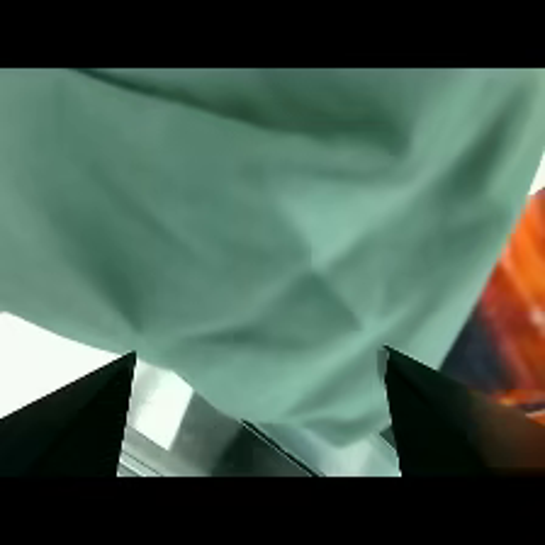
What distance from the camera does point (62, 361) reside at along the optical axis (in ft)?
0.88

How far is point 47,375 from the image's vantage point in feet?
0.89

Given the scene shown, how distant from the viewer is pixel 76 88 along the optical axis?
202mm

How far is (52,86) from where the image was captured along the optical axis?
0.658 feet

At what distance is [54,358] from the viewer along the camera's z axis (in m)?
0.27

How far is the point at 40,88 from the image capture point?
7.90 inches
